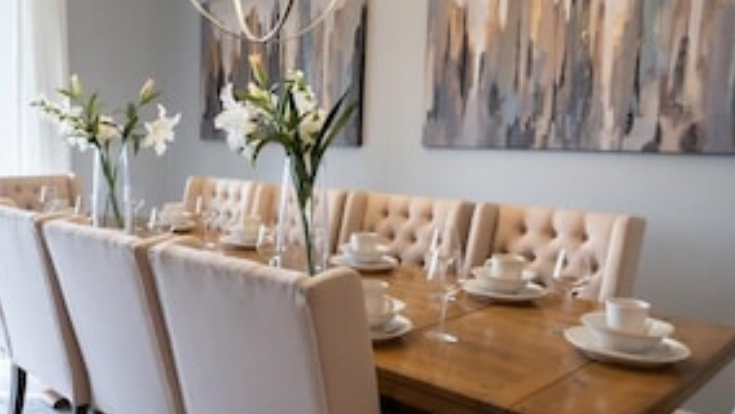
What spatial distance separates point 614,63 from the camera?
3.05m

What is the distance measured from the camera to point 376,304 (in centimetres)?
174

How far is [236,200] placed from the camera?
11.4ft

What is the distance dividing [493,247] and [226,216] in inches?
54.3

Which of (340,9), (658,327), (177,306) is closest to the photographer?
(177,306)

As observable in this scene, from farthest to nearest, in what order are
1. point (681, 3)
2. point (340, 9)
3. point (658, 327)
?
point (340, 9) > point (681, 3) > point (658, 327)

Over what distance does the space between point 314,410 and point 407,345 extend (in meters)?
0.41

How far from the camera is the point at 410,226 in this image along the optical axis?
283 centimetres

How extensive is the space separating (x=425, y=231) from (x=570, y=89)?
95cm

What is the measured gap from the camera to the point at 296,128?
1.73 meters

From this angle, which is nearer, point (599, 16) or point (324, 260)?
point (324, 260)

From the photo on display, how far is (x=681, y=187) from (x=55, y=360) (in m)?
2.50

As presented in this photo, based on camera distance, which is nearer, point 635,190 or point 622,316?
point 622,316

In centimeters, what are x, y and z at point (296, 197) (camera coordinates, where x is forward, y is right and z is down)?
(182, -21, -2)

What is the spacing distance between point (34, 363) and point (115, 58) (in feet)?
9.85

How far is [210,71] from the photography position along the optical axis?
4.61 m

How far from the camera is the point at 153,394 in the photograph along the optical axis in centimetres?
170

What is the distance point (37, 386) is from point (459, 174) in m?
2.33

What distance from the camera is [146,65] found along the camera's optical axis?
15.7 ft

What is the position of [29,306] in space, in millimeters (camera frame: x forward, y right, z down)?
(2009, -1122, 331)

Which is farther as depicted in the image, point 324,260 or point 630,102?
point 630,102

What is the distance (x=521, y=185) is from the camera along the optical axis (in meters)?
3.36

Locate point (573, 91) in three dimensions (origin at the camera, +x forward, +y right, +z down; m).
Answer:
(3.16, 0.83, -0.49)
